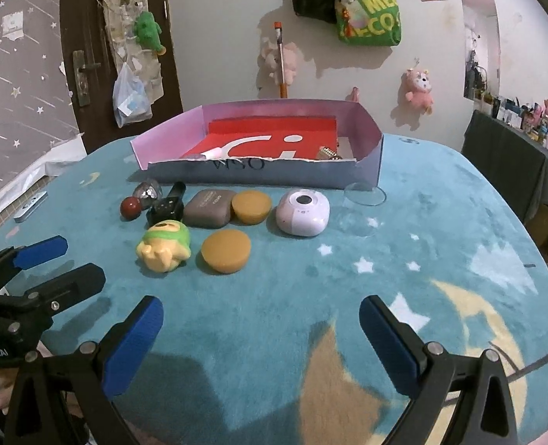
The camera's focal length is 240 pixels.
Q1. is pixel <459, 248> more distant from the lens than pixel <198, 67>
Answer yes or no.
A1. no

Q2. is the round tan block at pixel <226, 251> more distant from the lens than pixel <312, 195>
Answer yes or no.
A2. no

Q3. is pixel <183, 428> more distant from the lens than pixel <403, 66>
Answer yes or no.
A3. no

Q4. is pixel <274, 337> more distant from the lens than pixel <235, 28>
Answer yes or no.
A4. no

